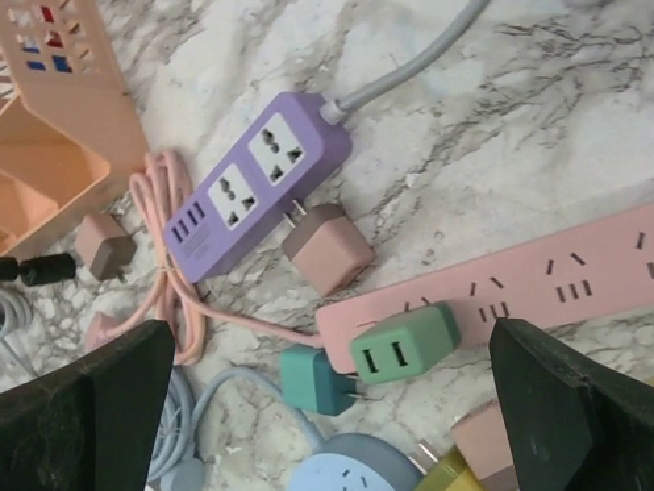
To reach the green plug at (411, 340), does the purple power strip need to go left or right, judging by the image? Answer in JSON.
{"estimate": "right"}
With the gripper camera view in mind, would the purple power strip be wider than 0.97 inches? Answer in JSON.
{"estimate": true}
The purple power strip remains still. In the picture, must the green plug travel down or up to get to it? Answer in JSON.
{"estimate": "up"}
